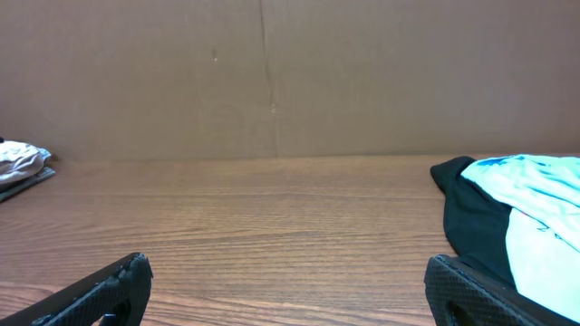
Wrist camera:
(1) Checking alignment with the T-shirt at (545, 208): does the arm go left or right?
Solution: right
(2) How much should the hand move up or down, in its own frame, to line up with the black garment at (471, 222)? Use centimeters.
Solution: down by 15.7 cm
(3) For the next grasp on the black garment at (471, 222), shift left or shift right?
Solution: right
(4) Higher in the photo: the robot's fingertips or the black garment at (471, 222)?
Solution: the black garment at (471, 222)
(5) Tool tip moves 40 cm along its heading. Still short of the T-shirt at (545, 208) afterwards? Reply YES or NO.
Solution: NO
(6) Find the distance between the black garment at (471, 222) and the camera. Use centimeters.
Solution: 37.7 cm
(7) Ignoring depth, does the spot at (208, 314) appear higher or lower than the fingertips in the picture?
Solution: lower
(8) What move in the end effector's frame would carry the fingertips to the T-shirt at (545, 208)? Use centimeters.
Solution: right by 33.0 cm, down by 13.9 cm, forward by 24.6 cm
